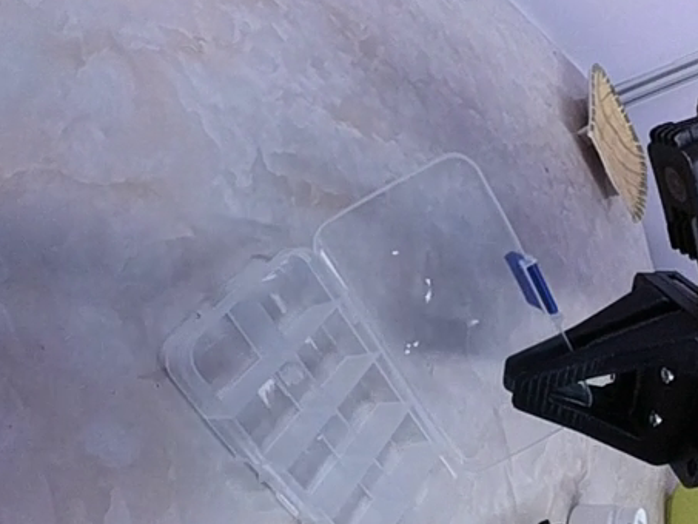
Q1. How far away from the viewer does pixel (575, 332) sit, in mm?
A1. About 215 mm

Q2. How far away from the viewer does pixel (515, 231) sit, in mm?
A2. About 372 mm

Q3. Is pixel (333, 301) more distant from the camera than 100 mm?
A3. Yes

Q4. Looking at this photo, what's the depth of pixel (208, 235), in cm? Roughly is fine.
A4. About 19 cm

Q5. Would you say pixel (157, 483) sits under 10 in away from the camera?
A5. Yes

